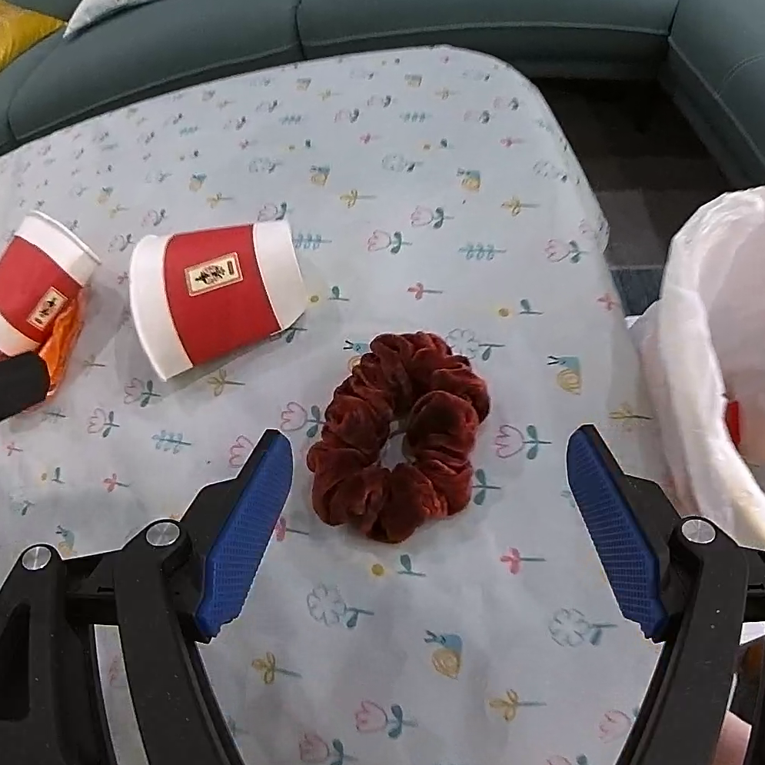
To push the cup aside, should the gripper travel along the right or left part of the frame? left
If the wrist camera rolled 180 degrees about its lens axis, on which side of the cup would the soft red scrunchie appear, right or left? left
